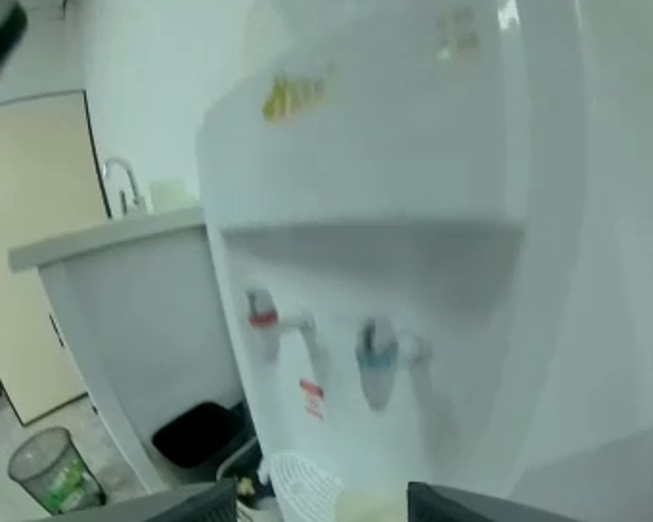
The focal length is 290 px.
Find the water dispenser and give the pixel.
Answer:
(372, 217)

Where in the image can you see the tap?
(383, 352)

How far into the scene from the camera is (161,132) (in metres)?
0.92

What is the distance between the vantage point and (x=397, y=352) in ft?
0.58

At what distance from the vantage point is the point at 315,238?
0.22 metres

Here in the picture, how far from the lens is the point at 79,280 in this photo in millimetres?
486

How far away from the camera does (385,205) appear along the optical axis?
15.2 cm

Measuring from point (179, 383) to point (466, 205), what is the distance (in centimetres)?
76.8

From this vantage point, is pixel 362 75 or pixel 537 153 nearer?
pixel 537 153

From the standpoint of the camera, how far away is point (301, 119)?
6.86 inches

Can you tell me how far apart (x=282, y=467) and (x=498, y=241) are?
344mm

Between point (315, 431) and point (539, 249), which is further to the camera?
point (315, 431)

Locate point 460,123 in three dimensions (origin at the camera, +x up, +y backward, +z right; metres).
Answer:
(0.061, -0.120, 0.056)

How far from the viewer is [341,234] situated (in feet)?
0.66

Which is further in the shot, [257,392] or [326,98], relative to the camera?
[257,392]

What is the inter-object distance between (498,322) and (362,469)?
208 millimetres

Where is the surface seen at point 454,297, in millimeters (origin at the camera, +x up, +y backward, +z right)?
(-17, -149, 69)

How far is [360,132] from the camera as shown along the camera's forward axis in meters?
0.15

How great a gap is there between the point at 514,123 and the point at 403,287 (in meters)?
0.11
